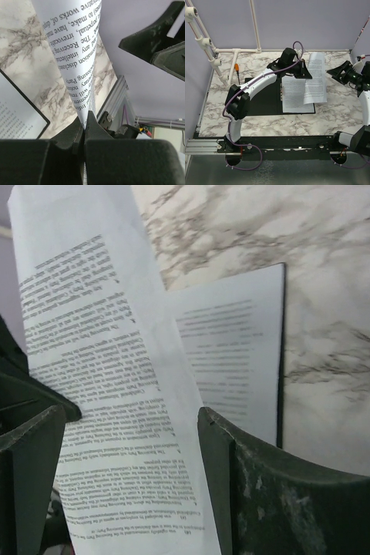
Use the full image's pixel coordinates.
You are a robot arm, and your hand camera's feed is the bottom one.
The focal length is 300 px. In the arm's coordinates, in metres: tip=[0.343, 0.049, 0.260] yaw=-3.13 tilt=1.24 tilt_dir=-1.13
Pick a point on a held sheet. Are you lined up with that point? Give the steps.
Held sheet: pixel (116, 416)
Going straight down, the gripper lands at: (328, 414)
Gap right in the picture ≈ -0.066 m
Gap up in the picture ≈ -0.001 m
Picture right, in the arm's axes = (cos(yaw), sin(yaw)) = (cos(-3.13), sin(-3.13)) = (-1.000, -0.012)
Picture up, in the arm's axes = (-sin(yaw), cos(yaw)) = (0.012, -1.000)
Move = gap right · picture right + gap up · picture up = -0.066 · (-1.000, -0.012) + (-0.001) · (0.012, -1.000) = (0.066, 0.002) m
Goal = tip + move = (0.343, 0.049) + (0.066, 0.002) = (0.409, 0.051) m
Distance to move = √(0.066² + 0.002²) = 0.066 m
Lined up (within 0.02 m)? 0.066 ≥ 0.02, so no
